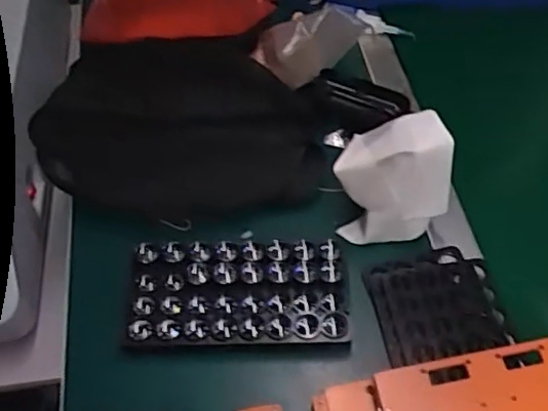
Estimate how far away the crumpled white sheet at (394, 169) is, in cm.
57.8
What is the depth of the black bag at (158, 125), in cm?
66.5
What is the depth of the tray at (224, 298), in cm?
54.8
